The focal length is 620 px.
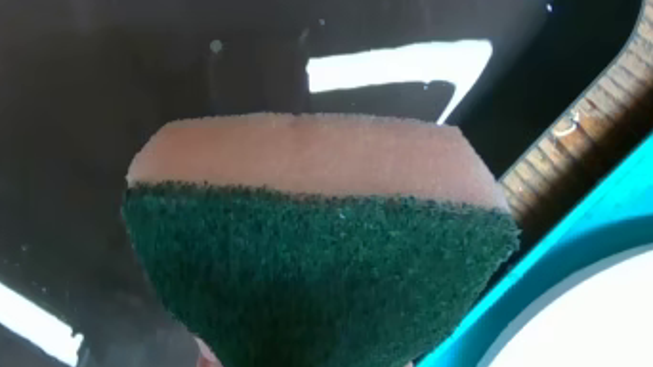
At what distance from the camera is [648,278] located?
0.773 ft

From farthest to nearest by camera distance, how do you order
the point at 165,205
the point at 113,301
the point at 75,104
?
the point at 113,301, the point at 75,104, the point at 165,205

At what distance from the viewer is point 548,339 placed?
0.779 feet

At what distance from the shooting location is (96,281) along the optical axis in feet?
0.715

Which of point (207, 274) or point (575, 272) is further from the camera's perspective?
point (575, 272)

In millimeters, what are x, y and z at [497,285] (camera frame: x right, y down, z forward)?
(62, 38, 231)

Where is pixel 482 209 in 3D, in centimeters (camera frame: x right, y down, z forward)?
(2.1, 0.4, 8.5)

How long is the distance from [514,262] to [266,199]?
177mm

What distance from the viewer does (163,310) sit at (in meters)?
0.225

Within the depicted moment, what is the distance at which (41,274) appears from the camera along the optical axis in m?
0.214

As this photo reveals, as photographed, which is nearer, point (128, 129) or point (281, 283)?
point (281, 283)

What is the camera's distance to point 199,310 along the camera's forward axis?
0.083 m

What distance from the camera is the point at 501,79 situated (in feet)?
0.706

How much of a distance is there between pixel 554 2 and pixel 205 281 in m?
0.173

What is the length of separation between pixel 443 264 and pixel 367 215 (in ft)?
0.042

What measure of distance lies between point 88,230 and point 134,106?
4.7 cm

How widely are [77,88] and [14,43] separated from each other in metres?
0.024

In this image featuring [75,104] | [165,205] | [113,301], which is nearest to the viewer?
[165,205]

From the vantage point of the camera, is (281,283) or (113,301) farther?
(113,301)

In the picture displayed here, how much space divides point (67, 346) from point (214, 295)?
170mm

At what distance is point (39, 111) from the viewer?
19.9cm

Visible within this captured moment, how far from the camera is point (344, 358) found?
0.084 m

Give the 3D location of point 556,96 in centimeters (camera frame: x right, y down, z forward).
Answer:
(6.8, -2.6, 18.9)
